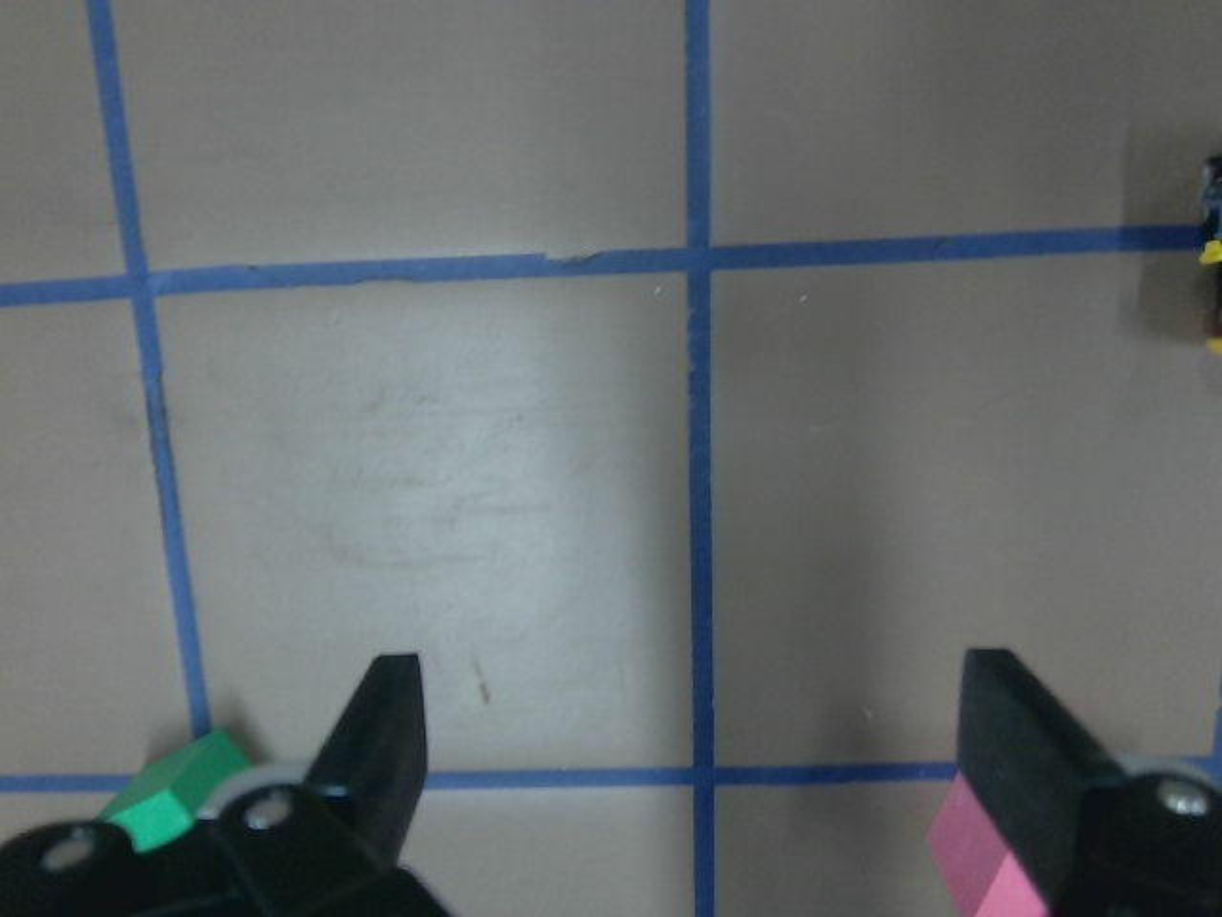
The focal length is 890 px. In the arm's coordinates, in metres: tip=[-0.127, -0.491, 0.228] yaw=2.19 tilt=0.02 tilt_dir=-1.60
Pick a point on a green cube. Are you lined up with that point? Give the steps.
Green cube: at (155, 807)
Going straight down, the gripper lands at: (673, 440)
Gap right in the picture ≈ -0.222 m
Gap up in the picture ≈ -0.148 m
Picture right, in the arm's axes = (cos(yaw), sin(yaw)) = (cos(2.19), sin(2.19)) = (-0.580, 0.814)
Picture up, in the arm's axes = (-sin(yaw), cos(yaw)) = (-0.814, -0.580)
Move = gap right × picture right + gap up × picture up = -0.222 × (-0.580, 0.814) + (-0.148) × (-0.814, -0.580) = (0.249, -0.095) m
New position = tip + move = (-0.127, -0.491) + (0.249, -0.095) = (0.122, -0.586) m
Length of the move = √(0.249² + (-0.095)²) = 0.267 m
Lined up (within 0.02 m)? 0.267 ≥ 0.02, so no
